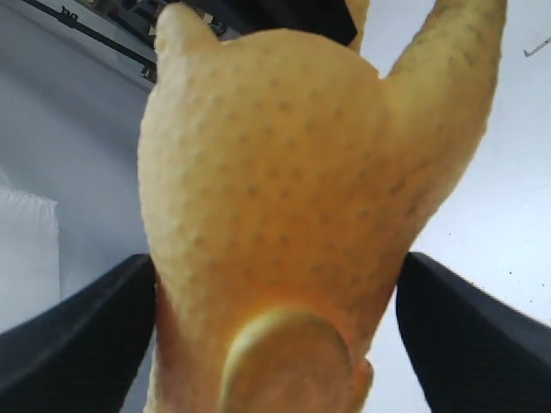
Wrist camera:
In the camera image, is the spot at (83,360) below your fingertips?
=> yep
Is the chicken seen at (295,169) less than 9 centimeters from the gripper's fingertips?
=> yep
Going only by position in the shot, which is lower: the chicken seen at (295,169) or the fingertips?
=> the fingertips
